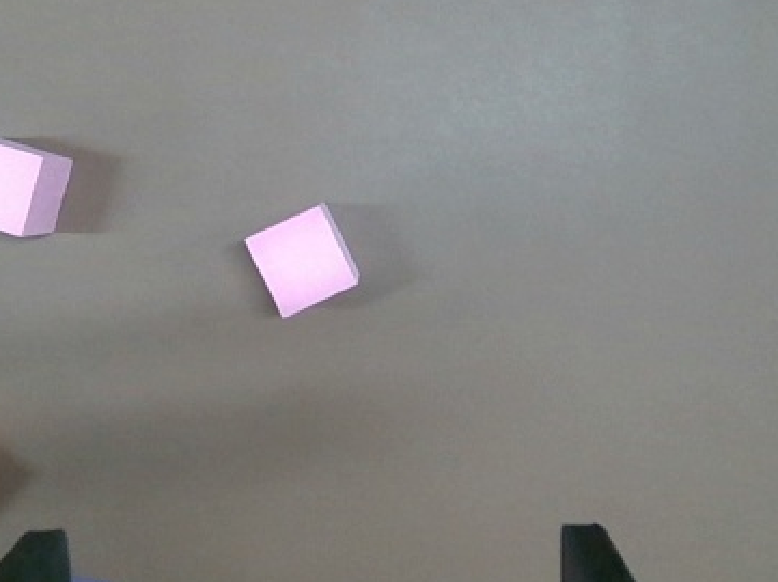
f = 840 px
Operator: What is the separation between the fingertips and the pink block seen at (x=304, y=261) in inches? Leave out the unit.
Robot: 16.9
